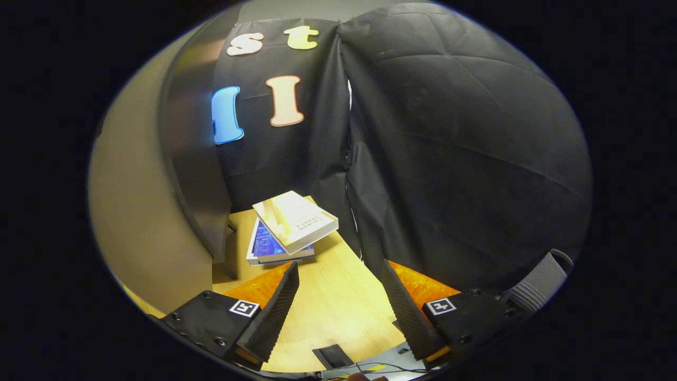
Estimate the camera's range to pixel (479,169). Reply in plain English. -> Approximately 34.2 cm.
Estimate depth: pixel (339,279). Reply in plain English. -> 37.5 cm, roughly.
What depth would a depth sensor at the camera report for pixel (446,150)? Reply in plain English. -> The camera is 42.4 cm from pixel (446,150).
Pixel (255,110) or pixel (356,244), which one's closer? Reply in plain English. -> Closer: pixel (255,110)
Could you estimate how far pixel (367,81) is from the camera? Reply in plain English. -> Pixel (367,81) sits about 59.4 cm away.
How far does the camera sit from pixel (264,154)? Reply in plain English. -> Roughly 68.6 cm.
